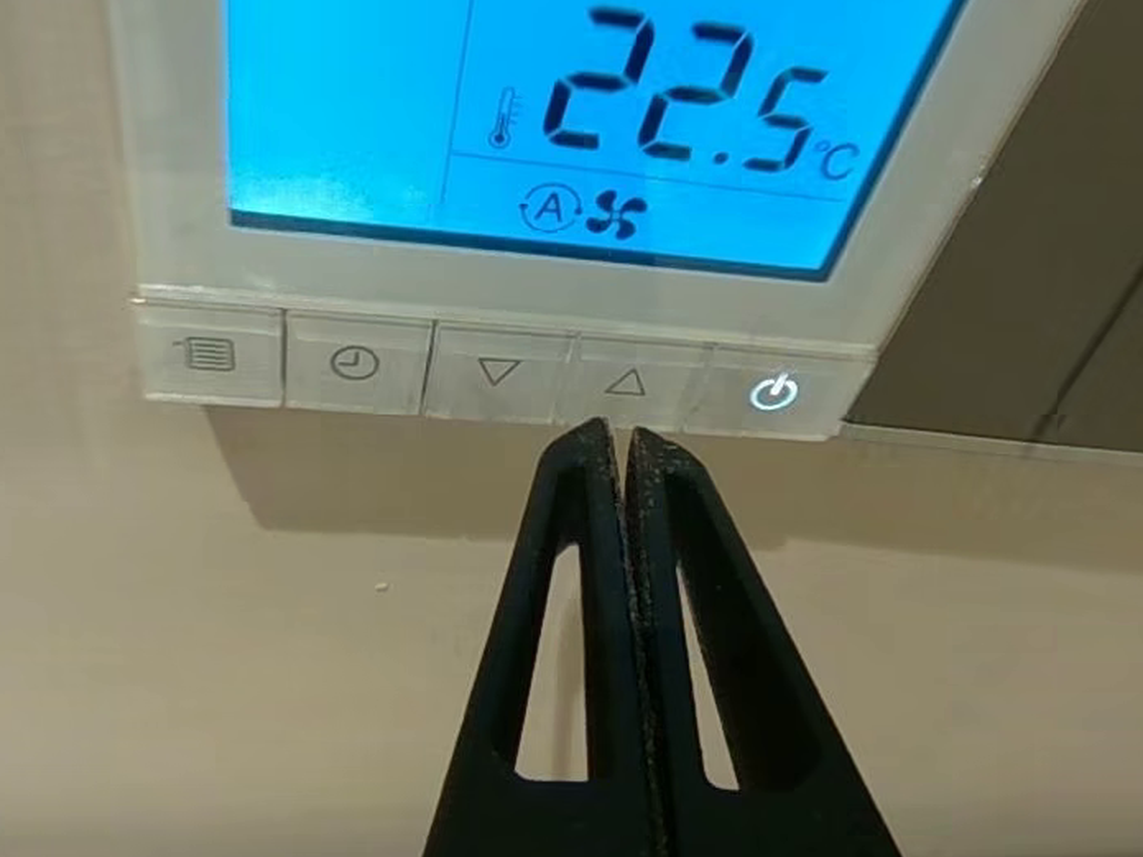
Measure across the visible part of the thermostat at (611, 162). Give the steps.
Real size ≈ 8.6 cm
Endpoints: (127, 162), (985, 162)
Size in the image = 985 - 127 = 858 px
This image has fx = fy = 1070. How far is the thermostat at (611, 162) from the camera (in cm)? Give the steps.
Depth = focal length * real size / size in the image = 1070 * 8.6 / 858 = 10.7 cm
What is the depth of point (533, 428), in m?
0.158
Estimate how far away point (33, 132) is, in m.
0.115
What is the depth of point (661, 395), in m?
0.130
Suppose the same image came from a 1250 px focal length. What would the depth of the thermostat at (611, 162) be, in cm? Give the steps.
Depth = focal length * real size / size in the image = 1250 * 8.6 / 858 = 12.5 cm
